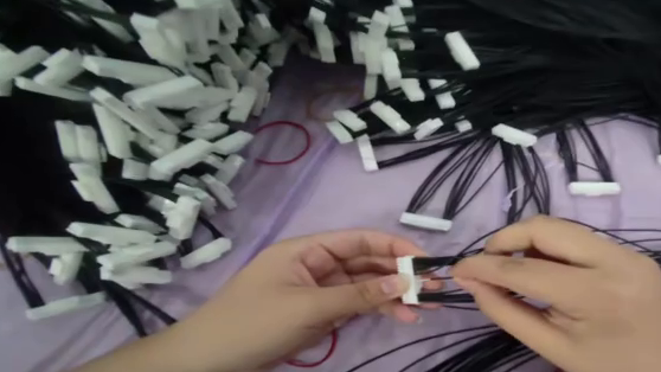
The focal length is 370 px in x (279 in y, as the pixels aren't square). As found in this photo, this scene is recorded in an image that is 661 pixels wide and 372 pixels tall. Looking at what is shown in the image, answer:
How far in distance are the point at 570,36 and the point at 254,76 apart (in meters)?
0.213

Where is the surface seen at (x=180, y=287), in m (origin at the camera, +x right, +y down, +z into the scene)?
(-0.087, 0.082, 0.246)

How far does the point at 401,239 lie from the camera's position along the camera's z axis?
188 mm

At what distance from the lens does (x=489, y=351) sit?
0.574 feet

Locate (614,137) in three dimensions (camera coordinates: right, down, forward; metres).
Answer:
(0.199, -0.050, 0.235)

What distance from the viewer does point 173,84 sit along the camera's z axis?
0.210 m

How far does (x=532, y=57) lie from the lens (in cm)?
25.1

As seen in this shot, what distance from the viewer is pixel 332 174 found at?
27.0 centimetres

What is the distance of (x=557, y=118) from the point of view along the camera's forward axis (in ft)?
0.799

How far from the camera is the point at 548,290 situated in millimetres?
120

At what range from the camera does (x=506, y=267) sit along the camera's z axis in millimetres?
138

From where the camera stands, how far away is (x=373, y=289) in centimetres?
17.4

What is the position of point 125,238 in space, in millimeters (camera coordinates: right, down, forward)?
(-95, 36, 212)
